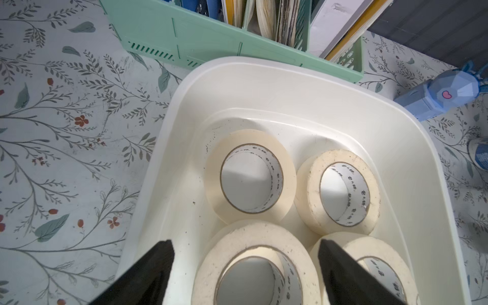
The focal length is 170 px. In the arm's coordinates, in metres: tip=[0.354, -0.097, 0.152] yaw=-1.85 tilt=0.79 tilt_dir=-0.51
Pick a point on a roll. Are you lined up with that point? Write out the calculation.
Roll: at (253, 235)
Spot straight below the gripper: (228, 232)
Offset right in the picture ≈ 0.024 m
Offset up in the picture ≈ -0.003 m
Picture right, in the arm's axes = (cos(yaw), sin(yaw)) = (cos(-1.85), sin(-1.85)) = (-0.276, -0.961)
Picture up, in the arm's axes = (-sin(yaw), cos(yaw)) = (0.961, -0.276)
Move = offset right · picture right + offset up · picture up = 0.024 · (-0.276, -0.961) + (-0.003) · (0.961, -0.276) = (-0.010, -0.022) m
Goal = tip + move = (0.354, -0.097) + (-0.010, -0.022) = (0.344, -0.119) m
Distance to move = √((-0.010)² + (-0.022)²) = 0.024 m
Lined up (within 0.02 m)? 0.024 ≥ 0.02, so no
